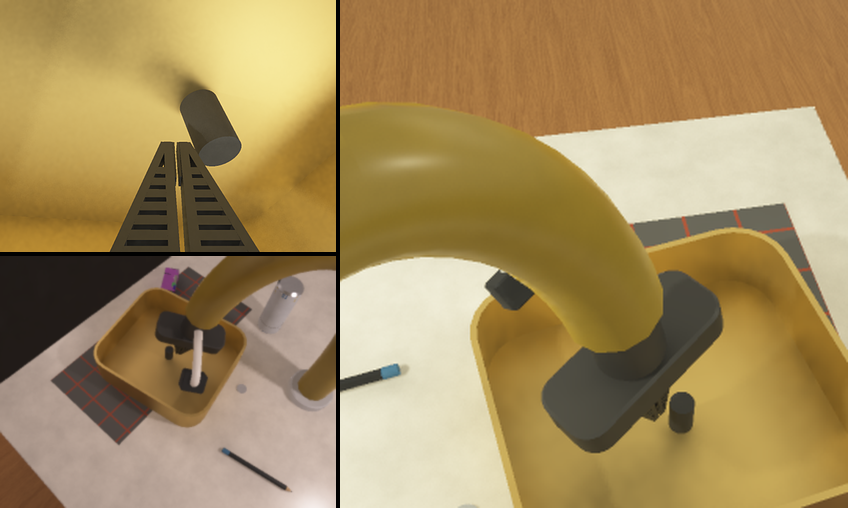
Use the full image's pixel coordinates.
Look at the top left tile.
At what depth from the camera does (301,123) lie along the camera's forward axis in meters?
0.183

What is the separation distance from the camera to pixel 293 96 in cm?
16.6

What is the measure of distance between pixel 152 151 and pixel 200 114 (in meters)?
0.043

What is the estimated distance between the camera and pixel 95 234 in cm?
19.8

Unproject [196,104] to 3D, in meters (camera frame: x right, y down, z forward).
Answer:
(0.012, -0.009, 0.142)

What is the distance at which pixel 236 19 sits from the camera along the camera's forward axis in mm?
126

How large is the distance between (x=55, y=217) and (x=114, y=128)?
0.256 ft

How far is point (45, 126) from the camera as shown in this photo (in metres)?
0.142

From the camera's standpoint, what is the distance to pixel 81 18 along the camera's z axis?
11.2 cm

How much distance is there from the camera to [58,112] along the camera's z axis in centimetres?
13.8

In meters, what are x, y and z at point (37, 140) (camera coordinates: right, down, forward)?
(-0.059, 0.006, 0.146)

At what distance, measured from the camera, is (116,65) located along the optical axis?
5.06 inches

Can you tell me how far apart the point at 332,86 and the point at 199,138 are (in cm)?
8.3

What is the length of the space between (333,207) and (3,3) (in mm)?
207
